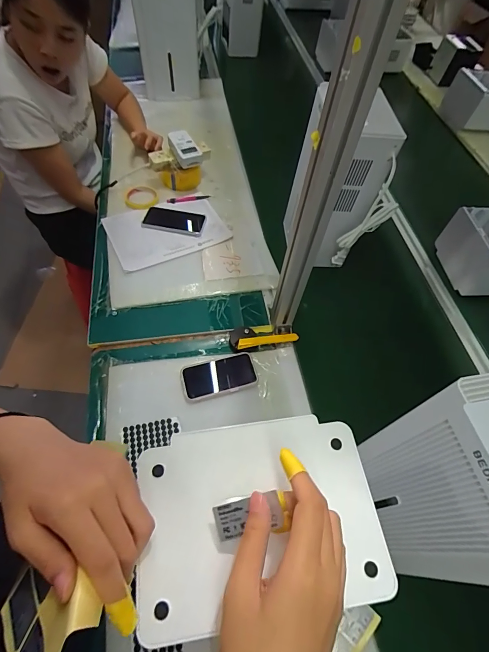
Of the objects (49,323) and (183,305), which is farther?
(49,323)

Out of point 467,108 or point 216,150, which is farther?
point 467,108

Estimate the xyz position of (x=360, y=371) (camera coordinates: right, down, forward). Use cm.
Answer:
(30.6, 12.1, 91.6)

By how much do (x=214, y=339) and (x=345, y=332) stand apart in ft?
1.114

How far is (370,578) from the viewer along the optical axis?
0.264 meters

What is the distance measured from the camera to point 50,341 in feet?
5.627

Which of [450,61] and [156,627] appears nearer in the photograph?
[156,627]

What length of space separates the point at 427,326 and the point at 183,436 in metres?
0.688

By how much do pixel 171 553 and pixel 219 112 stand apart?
1388mm

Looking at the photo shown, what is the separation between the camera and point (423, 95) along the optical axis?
1.471 metres

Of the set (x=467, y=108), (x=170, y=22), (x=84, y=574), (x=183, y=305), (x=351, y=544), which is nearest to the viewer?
(x=84, y=574)

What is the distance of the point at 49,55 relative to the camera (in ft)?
2.548

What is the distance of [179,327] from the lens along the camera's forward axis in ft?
2.565

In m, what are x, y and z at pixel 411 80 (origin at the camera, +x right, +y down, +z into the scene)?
(0.746, -1.100, 1.560)

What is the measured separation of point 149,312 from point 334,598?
26.90 inches

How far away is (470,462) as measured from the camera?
35.4 cm

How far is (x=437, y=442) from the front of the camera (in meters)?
0.402

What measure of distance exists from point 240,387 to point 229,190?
0.642m

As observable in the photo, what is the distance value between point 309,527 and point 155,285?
2.323 ft

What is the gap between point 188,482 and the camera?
0.962 ft

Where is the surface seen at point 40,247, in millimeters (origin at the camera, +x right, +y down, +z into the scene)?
(-946, -365, 1614)

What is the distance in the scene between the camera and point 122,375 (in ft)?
2.341

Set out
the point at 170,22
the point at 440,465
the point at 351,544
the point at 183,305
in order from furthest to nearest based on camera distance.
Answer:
the point at 170,22 > the point at 183,305 > the point at 440,465 > the point at 351,544
